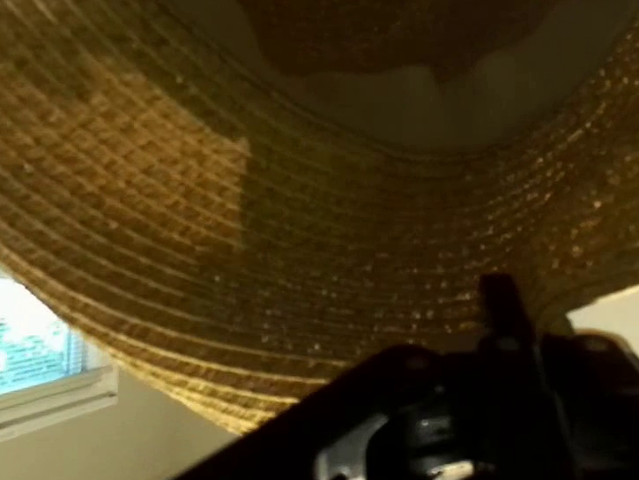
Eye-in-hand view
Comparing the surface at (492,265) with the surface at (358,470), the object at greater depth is the surface at (492,265).
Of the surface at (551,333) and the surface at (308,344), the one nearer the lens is the surface at (551,333).
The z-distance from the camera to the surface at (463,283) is 16.5 cm.
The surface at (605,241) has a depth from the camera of 14.4 cm.
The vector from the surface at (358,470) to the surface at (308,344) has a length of 5.5 cm.
